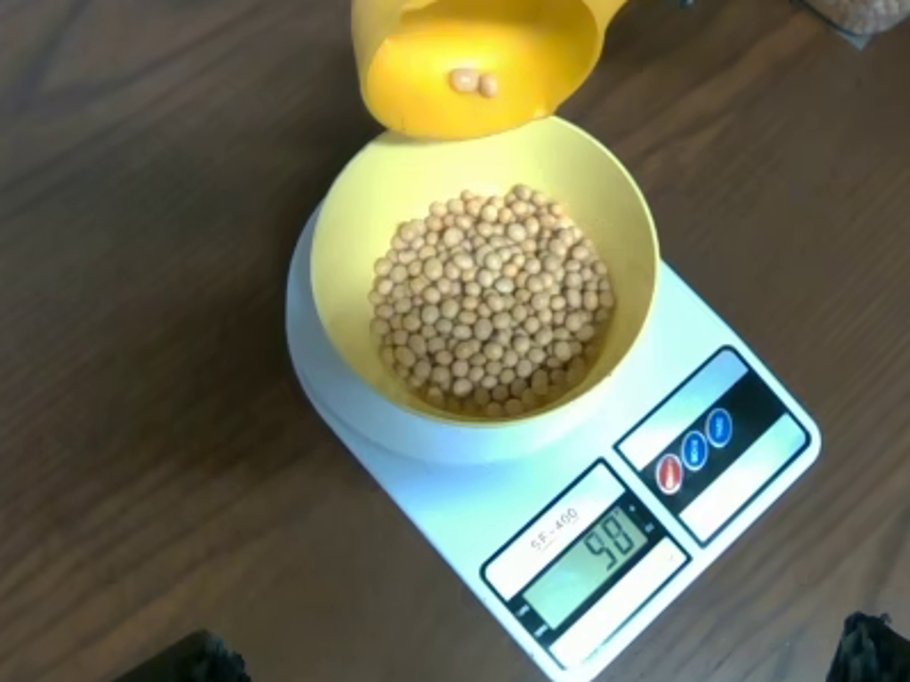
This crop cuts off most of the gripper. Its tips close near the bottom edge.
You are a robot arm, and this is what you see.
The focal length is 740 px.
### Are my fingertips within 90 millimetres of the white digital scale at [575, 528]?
no

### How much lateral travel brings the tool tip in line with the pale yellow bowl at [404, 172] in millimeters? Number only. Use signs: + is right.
-50

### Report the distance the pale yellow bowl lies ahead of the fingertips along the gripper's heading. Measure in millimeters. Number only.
218

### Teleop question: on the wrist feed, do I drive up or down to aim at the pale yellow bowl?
up

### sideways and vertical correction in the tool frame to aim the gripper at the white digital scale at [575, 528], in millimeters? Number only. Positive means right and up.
15, -100

